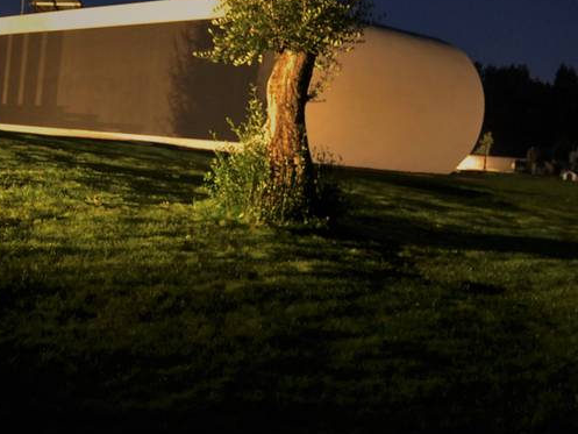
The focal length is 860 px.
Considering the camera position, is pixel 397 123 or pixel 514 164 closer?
pixel 397 123

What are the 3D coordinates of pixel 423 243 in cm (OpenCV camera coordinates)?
(257, 51, 1636)

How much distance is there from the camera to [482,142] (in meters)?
68.4

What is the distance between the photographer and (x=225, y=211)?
15371mm

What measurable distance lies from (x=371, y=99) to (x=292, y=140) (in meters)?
15.1

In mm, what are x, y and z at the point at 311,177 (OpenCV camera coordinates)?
(403, -721, 15614)

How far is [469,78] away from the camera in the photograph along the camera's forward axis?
34305mm

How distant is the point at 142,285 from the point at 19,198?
5.25 m

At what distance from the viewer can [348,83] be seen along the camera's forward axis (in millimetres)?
29382

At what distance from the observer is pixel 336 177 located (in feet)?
80.4

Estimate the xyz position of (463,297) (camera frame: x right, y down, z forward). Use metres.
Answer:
(2.44, 1.12, 12.07)

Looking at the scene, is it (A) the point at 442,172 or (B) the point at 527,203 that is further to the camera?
(A) the point at 442,172

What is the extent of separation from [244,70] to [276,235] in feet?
51.9

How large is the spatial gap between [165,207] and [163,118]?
56.2ft

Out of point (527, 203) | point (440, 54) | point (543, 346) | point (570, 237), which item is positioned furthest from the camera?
point (440, 54)

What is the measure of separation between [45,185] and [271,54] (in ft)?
40.6

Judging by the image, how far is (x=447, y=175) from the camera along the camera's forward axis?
35355 millimetres

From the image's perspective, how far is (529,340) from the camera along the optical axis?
33.5 ft

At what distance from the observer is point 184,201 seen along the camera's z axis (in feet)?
55.5

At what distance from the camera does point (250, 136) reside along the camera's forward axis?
1614cm

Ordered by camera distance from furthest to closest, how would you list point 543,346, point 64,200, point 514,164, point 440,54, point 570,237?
1. point 514,164
2. point 440,54
3. point 570,237
4. point 64,200
5. point 543,346

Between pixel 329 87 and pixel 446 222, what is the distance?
407 inches
